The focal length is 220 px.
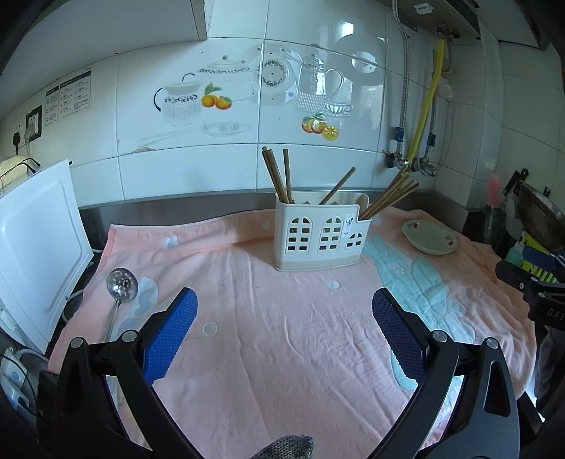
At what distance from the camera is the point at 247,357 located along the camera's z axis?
25.1 centimetres

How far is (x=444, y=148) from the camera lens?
593 mm

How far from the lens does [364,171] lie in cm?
56.0

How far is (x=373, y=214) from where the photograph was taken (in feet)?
1.324

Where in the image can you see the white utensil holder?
(319, 235)

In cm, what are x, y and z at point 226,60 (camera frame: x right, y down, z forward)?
(-12.0, -34.6, 33.9)

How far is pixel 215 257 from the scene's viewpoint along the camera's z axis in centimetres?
43.9

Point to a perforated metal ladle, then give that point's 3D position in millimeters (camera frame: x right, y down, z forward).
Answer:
(120, 293), at (-291, 115, 291)

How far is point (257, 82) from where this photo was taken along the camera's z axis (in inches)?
15.05

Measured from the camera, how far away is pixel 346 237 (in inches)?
16.30

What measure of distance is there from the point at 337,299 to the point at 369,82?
1.717ft

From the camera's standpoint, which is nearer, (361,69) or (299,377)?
(299,377)

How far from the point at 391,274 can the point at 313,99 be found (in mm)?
428

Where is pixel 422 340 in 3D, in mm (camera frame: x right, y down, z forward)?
(53, 43, 63)

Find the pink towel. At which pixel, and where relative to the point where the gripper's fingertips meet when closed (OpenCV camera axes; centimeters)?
[275,339], offset (-1.3, 12.3, 15.1)

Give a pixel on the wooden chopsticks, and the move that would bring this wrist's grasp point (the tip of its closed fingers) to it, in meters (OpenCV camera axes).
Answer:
(276,177), offset (-0.012, -0.113, 0.198)

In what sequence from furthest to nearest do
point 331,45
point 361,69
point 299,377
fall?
point 361,69, point 331,45, point 299,377

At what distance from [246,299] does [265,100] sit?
39.7 cm

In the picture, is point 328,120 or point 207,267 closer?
point 207,267

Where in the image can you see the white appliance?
(35, 254)

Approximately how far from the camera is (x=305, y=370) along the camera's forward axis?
24.0cm

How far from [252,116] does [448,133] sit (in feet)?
2.214
